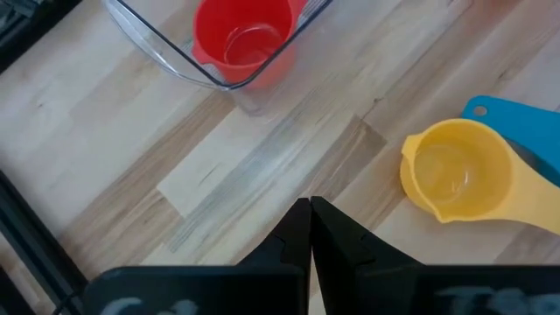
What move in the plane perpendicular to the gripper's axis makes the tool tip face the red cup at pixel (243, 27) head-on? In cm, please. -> To face the red cup at pixel (243, 27) head-on, the hand should translate 5 cm left and 8 cm up.
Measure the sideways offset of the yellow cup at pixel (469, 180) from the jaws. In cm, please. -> The lateral move that lines the hand up with the yellow cup at pixel (469, 180) is 15 cm right.
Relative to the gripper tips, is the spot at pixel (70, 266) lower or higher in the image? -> In the image, the spot at pixel (70, 266) appears lower than the gripper tips.
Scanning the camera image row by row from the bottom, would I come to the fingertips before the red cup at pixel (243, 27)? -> Yes.
